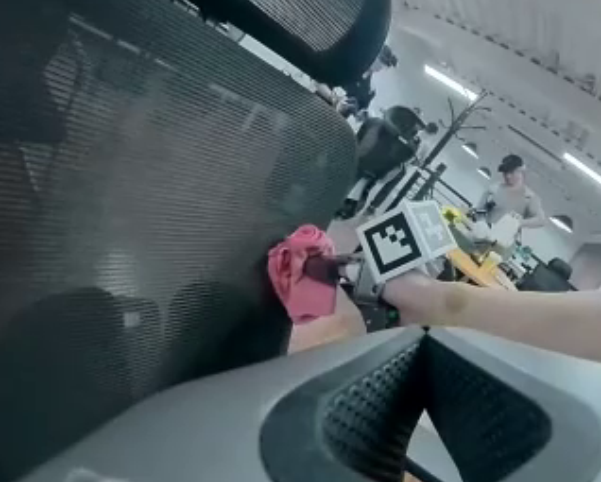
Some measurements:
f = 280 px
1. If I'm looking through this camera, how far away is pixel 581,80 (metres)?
approximately 1.665 metres
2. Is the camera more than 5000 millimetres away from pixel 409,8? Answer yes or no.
no
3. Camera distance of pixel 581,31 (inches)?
approximately 46.3 inches
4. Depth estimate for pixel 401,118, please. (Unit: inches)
approximately 58.5 inches
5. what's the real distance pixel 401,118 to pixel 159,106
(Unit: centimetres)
approximately 155.2 centimetres
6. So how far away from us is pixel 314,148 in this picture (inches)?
approximately 13.7 inches
